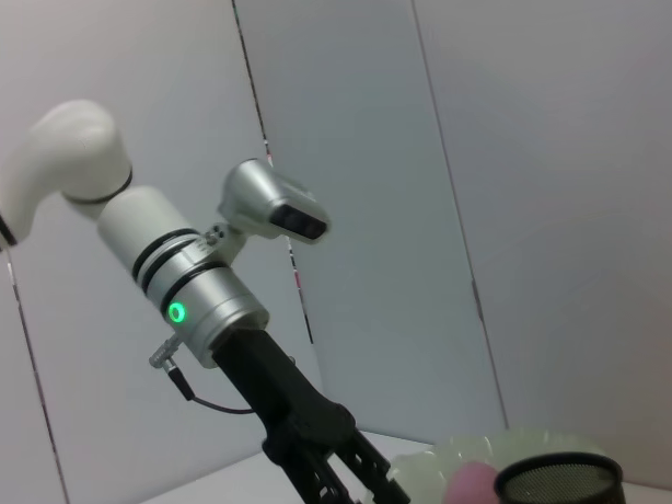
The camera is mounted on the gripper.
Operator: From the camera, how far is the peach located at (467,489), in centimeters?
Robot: The peach located at (467,489) sits about 60.2 centimeters away.
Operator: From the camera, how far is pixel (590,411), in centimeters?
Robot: Pixel (590,411) sits about 65.4 centimeters away.
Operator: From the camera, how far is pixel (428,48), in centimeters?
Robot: Pixel (428,48) sits about 72.8 centimeters away.
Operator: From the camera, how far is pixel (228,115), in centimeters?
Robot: Pixel (228,115) sits about 104.2 centimeters away.
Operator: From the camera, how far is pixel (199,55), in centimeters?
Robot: Pixel (199,55) sits about 102.6 centimeters away.
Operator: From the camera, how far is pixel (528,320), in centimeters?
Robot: Pixel (528,320) sits about 69.5 centimeters away.
